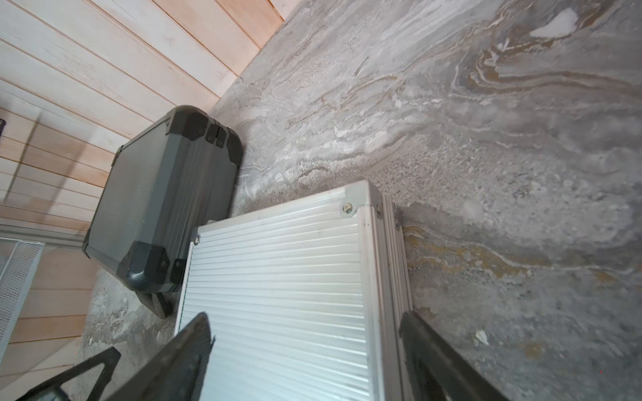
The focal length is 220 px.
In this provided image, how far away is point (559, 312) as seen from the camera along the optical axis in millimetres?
118

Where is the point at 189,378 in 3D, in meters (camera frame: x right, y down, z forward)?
(-0.043, 0.060, 0.081)

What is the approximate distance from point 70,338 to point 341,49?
97.3 centimetres

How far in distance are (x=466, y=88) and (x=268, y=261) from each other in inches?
7.88

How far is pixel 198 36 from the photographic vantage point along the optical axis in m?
0.408

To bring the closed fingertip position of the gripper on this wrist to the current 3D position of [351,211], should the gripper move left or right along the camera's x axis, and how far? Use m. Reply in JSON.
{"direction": "right", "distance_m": 0.025}

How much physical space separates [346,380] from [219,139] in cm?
28.9

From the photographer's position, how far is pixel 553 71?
14.6 centimetres

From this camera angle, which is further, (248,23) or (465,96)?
(248,23)

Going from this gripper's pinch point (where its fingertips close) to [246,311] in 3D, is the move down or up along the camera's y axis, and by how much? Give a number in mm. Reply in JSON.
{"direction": "down", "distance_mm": 31}

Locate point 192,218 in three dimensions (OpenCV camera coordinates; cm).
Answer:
(-14.2, 2.3, 27.5)

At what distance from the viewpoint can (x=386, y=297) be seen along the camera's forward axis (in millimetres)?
121

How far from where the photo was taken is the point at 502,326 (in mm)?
129

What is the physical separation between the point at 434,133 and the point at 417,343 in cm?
15.4

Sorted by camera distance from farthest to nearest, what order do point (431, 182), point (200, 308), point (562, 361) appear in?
point (200, 308)
point (431, 182)
point (562, 361)

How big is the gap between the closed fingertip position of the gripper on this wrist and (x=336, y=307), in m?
0.038

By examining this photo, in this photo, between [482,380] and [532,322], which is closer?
[482,380]

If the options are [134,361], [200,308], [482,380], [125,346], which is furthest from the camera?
[125,346]

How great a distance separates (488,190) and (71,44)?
24.17 inches

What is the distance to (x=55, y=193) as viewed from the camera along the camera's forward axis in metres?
0.601

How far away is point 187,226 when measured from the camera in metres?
0.269

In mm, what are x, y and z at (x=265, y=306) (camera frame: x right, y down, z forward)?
(-31, 73, 163)

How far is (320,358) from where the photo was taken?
0.415 feet

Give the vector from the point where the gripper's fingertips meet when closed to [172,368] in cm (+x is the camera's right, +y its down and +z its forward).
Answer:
(-4.2, -0.2, -2.6)

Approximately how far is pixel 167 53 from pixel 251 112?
21.0cm

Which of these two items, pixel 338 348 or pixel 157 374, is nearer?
pixel 157 374

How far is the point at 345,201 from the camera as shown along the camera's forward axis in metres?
0.143
